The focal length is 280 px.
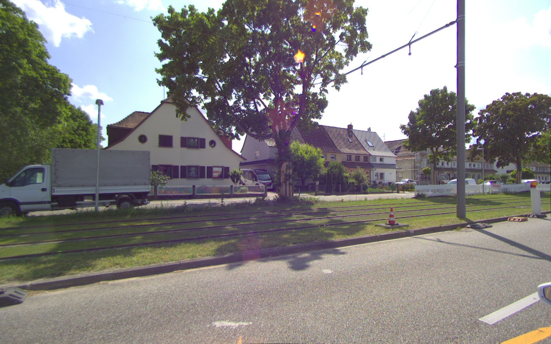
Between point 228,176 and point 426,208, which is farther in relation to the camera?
point 228,176

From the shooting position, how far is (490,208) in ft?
45.6

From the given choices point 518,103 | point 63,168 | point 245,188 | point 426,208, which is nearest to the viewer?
point 63,168

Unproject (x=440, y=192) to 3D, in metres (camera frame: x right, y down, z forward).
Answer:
(14.99, 1.66, 25.92)

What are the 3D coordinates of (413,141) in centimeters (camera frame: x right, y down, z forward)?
(1284, -292, 2664)

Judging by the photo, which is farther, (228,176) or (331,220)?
(228,176)

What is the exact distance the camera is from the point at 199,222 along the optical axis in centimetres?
962

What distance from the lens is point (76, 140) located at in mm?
35985

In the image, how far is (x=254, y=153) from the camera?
41.0 m

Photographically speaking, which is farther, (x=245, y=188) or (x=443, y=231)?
(x=245, y=188)

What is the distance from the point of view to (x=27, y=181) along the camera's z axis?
11.5m

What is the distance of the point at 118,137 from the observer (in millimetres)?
24885

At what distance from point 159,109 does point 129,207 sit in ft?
57.5

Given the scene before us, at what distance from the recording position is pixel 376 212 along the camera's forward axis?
12667mm

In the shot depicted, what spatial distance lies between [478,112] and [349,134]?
18476 millimetres

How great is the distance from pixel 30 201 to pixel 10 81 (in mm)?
4599

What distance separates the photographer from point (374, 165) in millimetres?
47929

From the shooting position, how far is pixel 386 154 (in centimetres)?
4973

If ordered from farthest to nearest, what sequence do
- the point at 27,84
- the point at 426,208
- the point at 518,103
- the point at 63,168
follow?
1. the point at 518,103
2. the point at 426,208
3. the point at 63,168
4. the point at 27,84

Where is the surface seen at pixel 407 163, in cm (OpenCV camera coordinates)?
(2486, -189, 5429)

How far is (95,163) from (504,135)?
4075 cm

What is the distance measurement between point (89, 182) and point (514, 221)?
16.9 metres

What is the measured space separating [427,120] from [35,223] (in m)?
27.2
